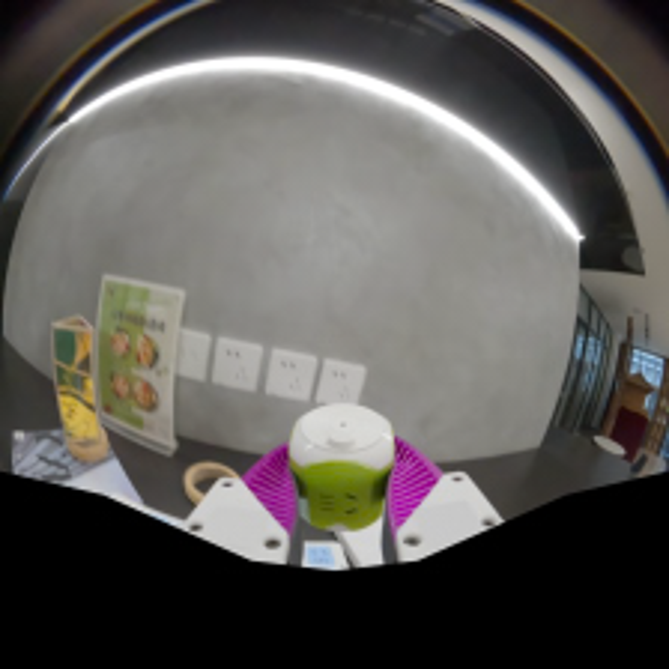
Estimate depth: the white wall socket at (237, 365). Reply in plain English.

The depth is 0.460 m.

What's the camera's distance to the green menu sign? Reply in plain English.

Approximately 0.363 m.

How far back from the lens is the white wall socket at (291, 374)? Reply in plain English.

I'd estimate 0.485 m.

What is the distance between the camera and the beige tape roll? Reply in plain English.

The depth is 0.339 m.

